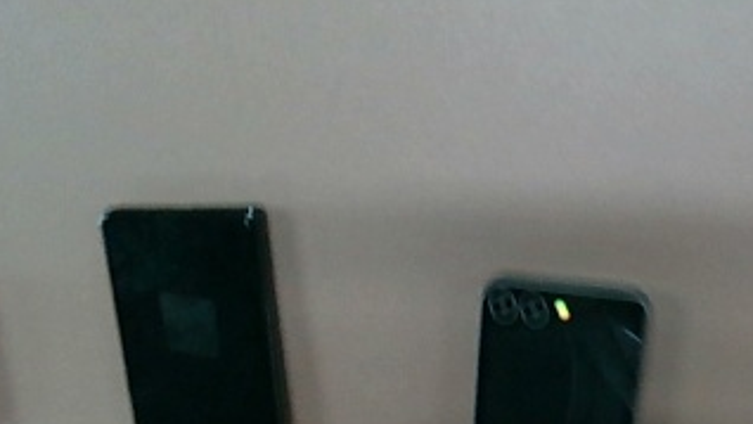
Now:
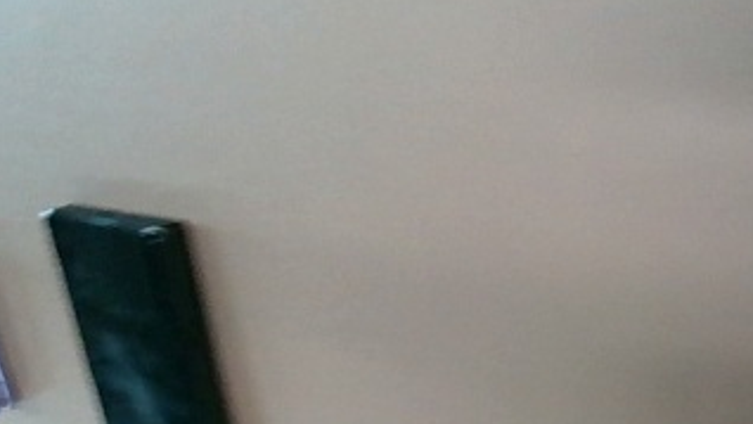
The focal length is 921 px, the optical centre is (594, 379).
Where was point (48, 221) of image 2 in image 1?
[102, 220]
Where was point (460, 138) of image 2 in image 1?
[561, 100]
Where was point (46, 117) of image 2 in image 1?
[109, 122]
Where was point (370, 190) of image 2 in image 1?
[472, 152]
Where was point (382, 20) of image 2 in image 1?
[499, 12]
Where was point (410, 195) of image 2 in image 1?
[511, 151]
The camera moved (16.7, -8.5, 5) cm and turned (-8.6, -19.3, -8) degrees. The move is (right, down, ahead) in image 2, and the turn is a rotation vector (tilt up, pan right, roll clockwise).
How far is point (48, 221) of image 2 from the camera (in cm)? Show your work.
Match in image 1: (102, 220)
Lens distortion: small
With the camera's turn undone = (102, 220) rotated by (8.6, 19.3, 8) degrees = (473, 55)
Shift in x = 473 − 48 = 425 px
Pixels from centre = 473 − 594 = -121 px
Depth = (focal length × move right − pixels from centre × move ahead) / shift = (921 × 16.7 − (-121) × 5) / 425 = (15380.7 − (-605)) / 425 = 15985.7 / 425 = 37.6 cm
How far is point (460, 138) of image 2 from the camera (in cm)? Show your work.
Match in image 1: (561, 100)
Lens distortion: small
With the camera's turn undone = (561, 100) rotated by (8.6, 19.3, 8) degrees = (943, -60)
Shift in x = 943 − 460 = 483 px
Pixels from centre = 943 − 594 = 349 px
Depth = (focal length × move right − pixels from centre × move ahead) / shift = (921 × 16.7 − 349 × 5) / 483 = (15380.7 − 1745) / 483 = 13635.7 / 483 = 28.2 cm
